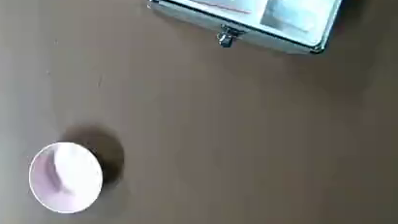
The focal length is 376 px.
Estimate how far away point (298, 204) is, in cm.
66.0
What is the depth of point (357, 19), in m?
0.610
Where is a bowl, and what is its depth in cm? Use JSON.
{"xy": [66, 177], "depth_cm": 65.3}
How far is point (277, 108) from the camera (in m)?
0.634
